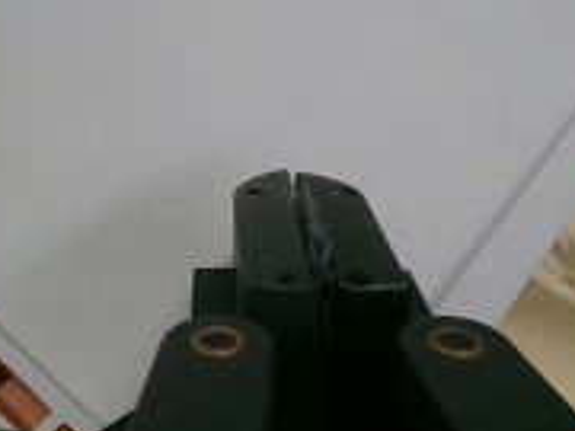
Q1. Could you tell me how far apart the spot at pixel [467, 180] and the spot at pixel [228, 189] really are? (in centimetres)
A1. ~4.6 cm.

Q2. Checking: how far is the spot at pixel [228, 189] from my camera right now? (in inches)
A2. ~4.1 in.

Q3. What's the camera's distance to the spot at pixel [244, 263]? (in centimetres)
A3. ~7.9 cm.

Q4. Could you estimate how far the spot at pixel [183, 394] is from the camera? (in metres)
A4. ~0.063 m.

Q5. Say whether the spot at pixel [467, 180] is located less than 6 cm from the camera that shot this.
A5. No.

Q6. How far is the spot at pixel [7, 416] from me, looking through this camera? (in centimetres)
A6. ~9.1 cm.

